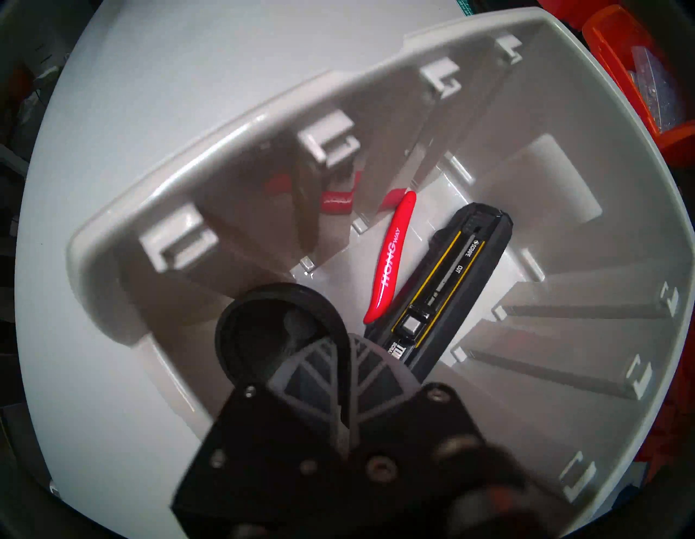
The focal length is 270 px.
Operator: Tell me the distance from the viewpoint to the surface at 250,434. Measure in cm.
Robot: Approximately 6.1 centimeters.
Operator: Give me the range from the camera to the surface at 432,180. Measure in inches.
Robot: Approximately 7.6 inches.
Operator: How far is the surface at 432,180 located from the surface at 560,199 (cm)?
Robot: Approximately 8.6 centimeters.
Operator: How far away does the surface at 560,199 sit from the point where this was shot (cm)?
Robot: Approximately 14.4 centimeters.
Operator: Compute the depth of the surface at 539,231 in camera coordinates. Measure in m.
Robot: Approximately 0.167 meters.
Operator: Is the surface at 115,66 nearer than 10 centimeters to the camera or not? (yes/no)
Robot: No.
